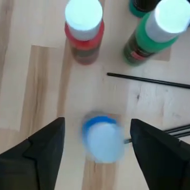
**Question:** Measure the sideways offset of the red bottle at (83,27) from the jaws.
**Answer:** Left by 1.0 cm

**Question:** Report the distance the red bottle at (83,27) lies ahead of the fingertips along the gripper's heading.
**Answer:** Approximately 3.5 cm

